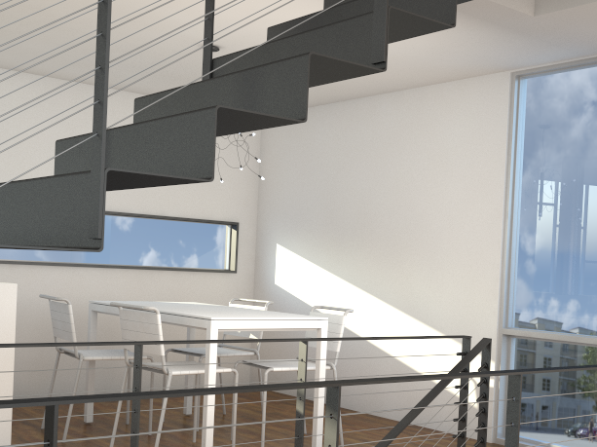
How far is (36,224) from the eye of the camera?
2069 millimetres

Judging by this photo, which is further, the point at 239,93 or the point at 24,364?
the point at 24,364

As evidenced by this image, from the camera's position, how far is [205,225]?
6931mm

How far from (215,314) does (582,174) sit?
2.13 metres

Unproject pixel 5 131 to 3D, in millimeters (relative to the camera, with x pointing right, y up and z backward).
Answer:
(-1930, 597, -5947)

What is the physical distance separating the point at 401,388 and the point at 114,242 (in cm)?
240

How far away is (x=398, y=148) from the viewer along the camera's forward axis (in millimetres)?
5795

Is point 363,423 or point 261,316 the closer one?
point 261,316

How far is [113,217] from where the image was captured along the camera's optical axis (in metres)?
6.47

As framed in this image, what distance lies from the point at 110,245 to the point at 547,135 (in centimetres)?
327

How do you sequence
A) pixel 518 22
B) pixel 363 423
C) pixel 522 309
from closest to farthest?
1. pixel 518 22
2. pixel 522 309
3. pixel 363 423

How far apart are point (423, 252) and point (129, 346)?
205 centimetres

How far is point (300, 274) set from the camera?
6583 mm

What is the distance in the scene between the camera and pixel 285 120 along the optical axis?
6.76ft

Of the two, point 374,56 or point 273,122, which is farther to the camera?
point 374,56

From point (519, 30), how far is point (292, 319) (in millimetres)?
1829

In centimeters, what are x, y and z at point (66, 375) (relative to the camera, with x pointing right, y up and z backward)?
(-162, -107, -615)

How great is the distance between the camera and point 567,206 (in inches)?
187

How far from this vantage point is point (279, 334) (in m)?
6.74

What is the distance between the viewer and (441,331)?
5.35 m

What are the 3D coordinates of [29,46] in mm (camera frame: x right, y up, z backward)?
(-1560, 1026, -5273)

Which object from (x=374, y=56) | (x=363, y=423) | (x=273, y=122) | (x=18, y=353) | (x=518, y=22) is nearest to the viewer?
(x=273, y=122)

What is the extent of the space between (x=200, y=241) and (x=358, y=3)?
435 cm
